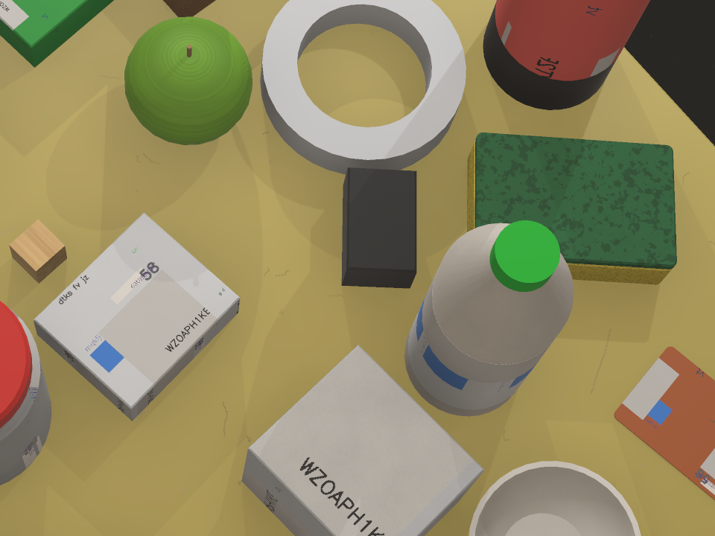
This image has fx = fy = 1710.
The camera's distance to the box @ (358,459) comes out to 0.829 m.
The range from the camera to the block @ (38,251) is 0.907 m.
From the viewpoint of this photo, the spot at (339,107) is 0.975 m away.
